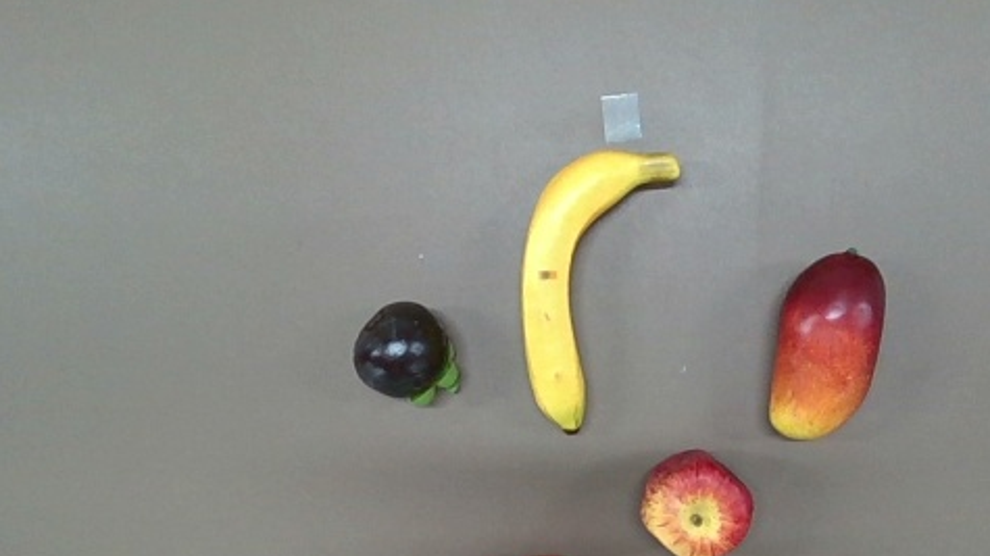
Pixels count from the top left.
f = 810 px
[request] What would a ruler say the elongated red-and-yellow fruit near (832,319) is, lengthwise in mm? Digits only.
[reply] 115
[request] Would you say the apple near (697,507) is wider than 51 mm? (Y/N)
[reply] Y
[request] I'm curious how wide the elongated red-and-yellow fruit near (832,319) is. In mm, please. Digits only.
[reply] 59
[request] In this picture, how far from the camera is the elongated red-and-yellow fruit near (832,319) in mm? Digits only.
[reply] 483
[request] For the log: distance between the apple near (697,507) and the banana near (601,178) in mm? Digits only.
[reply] 214
